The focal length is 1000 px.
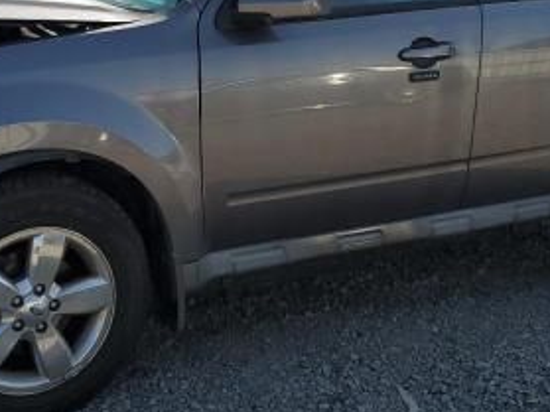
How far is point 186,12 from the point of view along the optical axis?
10.7 feet

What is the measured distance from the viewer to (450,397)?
3.54 meters

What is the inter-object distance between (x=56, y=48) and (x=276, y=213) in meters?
0.98

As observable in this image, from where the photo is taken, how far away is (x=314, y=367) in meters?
3.69

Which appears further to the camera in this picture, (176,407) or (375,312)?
(375,312)

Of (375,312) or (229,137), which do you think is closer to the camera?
(229,137)

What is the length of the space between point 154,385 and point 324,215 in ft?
2.76

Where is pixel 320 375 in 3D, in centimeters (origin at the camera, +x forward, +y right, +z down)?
(364, 16, 60)

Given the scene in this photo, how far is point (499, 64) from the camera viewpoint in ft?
12.6

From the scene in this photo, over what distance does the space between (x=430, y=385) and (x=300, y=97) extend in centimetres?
111

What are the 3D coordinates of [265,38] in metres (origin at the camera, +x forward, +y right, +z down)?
(3.34, -0.03, -0.57)

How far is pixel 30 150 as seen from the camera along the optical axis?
9.79ft

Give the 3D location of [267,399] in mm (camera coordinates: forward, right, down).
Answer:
(3456, -29, 647)

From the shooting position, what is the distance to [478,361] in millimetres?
3815

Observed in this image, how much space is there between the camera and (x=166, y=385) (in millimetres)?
3519

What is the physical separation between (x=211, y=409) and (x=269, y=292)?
0.99 m

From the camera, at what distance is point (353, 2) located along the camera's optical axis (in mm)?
3577

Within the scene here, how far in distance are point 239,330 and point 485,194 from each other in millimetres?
1114

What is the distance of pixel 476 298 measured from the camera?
439 cm

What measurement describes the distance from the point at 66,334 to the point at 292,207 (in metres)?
0.89

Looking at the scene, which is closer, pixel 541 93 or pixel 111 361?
pixel 111 361
